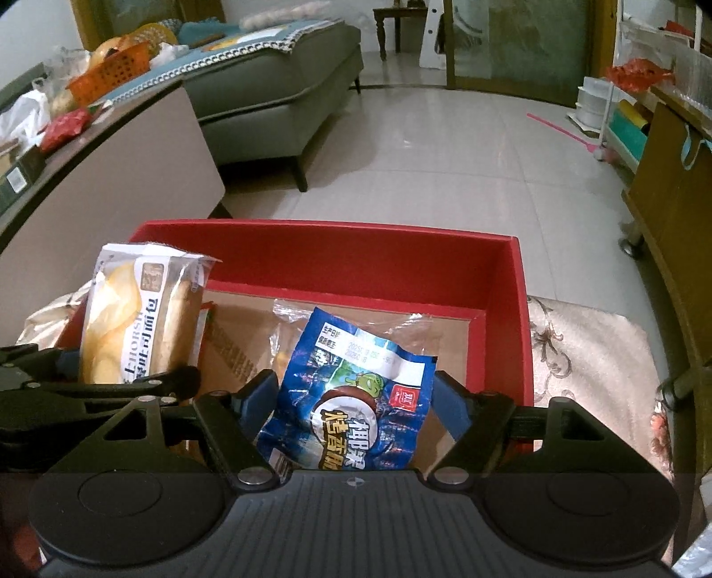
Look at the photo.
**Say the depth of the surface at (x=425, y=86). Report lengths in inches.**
~52.4 in

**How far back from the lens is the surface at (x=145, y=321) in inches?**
~6.2 in

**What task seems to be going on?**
Picking up or placing packaged snacks

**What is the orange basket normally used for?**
Holding and carrying things

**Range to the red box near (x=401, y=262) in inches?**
~7.9 in

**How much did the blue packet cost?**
The photo doesn't show what the blue packet cost.

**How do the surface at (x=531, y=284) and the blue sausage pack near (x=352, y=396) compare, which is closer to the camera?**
the blue sausage pack near (x=352, y=396)

